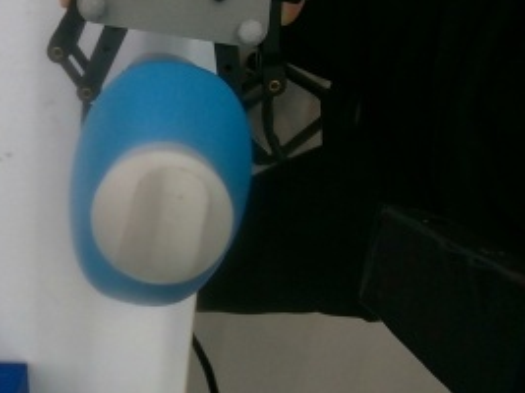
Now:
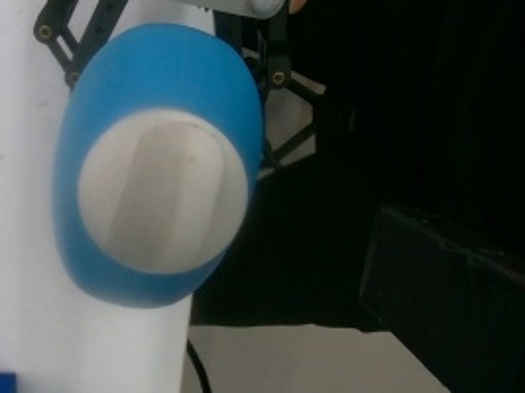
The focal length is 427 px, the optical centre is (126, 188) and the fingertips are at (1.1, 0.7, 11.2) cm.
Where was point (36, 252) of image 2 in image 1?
[46, 247]
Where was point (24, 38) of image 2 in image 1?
[32, 40]
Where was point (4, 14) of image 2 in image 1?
[12, 17]
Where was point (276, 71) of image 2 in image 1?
[272, 79]
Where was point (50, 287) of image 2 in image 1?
[61, 282]
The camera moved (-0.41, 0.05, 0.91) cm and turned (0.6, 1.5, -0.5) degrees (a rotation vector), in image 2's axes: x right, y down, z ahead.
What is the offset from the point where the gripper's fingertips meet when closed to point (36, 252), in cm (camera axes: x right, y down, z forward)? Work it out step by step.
In image 1: (46, 247)
Lens distortion: small
Corrected for the turn = (46, 247) rotated by (-0.6, -1.5, 0.5) degrees = (34, 251)
Disparity in x = 34 - 36 = -2 px, too small to triangulate
Estimated depth ≈ 32.7 cm
Right of the camera = (x - centre x) · depth / focal length = (36 - 126) · 32.7 / 427 = -6.9 cm
Down from the camera = (y - centre y) · depth / focal length = (252 - 188) · 32.7 / 427 = 4.9 cm
Offset = (right, down, depth) - fingertips = (-6.9, 4.9, 32.7) - (1.1, 0.7, 11.2) = (-8.0, 4.2, 21.5) cm
Between the fingers? no
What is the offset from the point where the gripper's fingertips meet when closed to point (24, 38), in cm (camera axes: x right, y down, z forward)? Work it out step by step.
In image 1: (32, 40)
Lens distortion: small
Corrected for the turn = (32, 40) rotated by (-0.6, -1.5, 0.5) degrees = (22, 43)
Disparity in y = 43 - 38 = 5 px, too small to triangulate
Estimated depth ≈ 29.1 cm
Right of the camera = (x - centre x) · depth / focal length = (24 - 126) · 29.1 / 427 = -7.0 cm
Down from the camera = (y - centre y) · depth / focal length = (38 - 188) · 29.1 / 427 = -10.2 cm
Offset = (right, down, depth) - fingertips = (-7.0, -10.2, 29.1) - (1.1, 0.7, 11.2) = (-8.1, -10.9, 17.9) cm
Between the fingers? no
